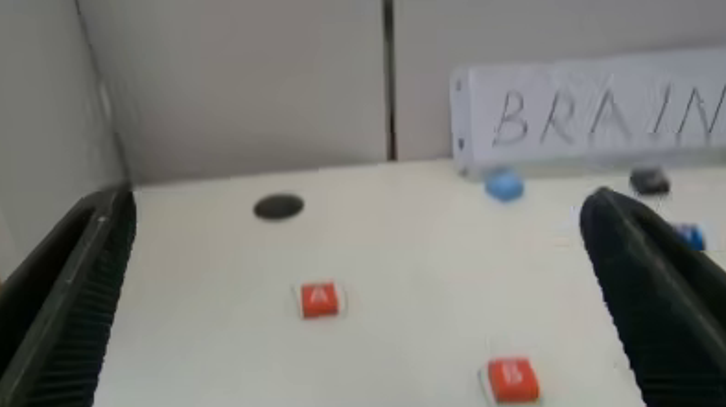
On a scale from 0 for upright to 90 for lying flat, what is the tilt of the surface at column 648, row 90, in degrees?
31°

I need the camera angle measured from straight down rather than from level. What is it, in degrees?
58°

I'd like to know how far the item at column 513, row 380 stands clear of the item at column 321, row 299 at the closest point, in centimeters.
14cm

